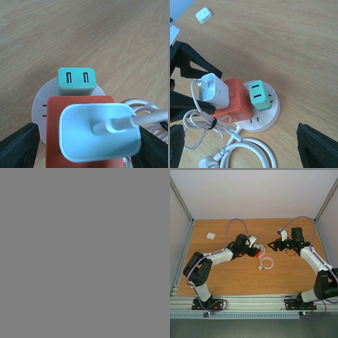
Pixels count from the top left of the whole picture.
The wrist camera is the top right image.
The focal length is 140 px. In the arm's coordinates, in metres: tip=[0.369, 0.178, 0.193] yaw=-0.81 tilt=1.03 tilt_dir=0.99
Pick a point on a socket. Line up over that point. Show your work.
Socket: at (274, 106)
Where the gripper would land: (276, 151)
Error right in the image ≈ 0.010 m
Error up in the image ≈ 0.071 m
Image right, in the arm's axes = (cos(yaw), sin(yaw)) = (cos(-0.81), sin(-0.81)) = (0.689, -0.724)
Image up, in the arm's axes = (-sin(yaw), cos(yaw)) = (0.724, 0.689)
Move = error right × image right + error up × image up = 0.010 × (0.689, -0.724) + 0.071 × (0.724, 0.689) = (0.058, 0.042) m
New position = tip + move = (0.369, 0.178) + (0.058, 0.042) = (0.427, 0.220) m
Distance to move = √(0.058² + 0.042²) = 0.072 m
Lined up before the move (within 0.02 m)? 0.072 ≥ 0.02, so no
